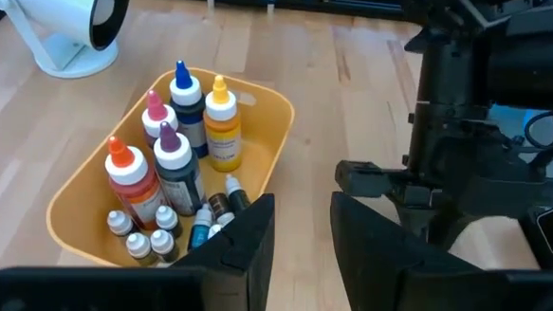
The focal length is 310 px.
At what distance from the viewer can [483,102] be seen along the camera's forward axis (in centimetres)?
22.3

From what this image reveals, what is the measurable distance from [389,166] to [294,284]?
0.183 m

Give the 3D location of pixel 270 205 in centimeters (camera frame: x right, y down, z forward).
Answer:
(-0.2, 1.5, 9.3)

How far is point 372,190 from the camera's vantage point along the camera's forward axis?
25.1 cm

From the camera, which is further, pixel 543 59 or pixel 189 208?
pixel 189 208

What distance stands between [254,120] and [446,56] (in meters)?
0.198

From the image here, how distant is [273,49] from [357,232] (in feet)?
1.472

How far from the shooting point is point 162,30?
1.619ft

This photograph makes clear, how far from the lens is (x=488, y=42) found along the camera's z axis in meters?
0.203

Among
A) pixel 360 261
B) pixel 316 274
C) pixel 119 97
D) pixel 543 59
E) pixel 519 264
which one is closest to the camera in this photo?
pixel 360 261

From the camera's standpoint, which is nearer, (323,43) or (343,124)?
(343,124)

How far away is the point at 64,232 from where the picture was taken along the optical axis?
8.79 inches

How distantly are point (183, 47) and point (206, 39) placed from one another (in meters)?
0.041

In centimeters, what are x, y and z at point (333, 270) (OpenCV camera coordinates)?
(5.4, 10.9, 28.9)

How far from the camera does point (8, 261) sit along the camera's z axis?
0.269 metres

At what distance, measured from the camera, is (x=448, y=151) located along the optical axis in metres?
0.228

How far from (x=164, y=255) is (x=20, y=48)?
404 millimetres

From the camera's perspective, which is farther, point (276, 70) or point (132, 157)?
point (276, 70)

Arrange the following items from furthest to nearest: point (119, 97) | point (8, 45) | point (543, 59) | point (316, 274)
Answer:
1. point (8, 45)
2. point (119, 97)
3. point (316, 274)
4. point (543, 59)

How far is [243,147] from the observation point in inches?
14.33

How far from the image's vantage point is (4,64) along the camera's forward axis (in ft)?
1.363

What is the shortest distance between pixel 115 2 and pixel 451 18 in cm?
38.5

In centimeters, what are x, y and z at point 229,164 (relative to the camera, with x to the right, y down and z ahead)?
(-5.1, 1.0, 32.8)
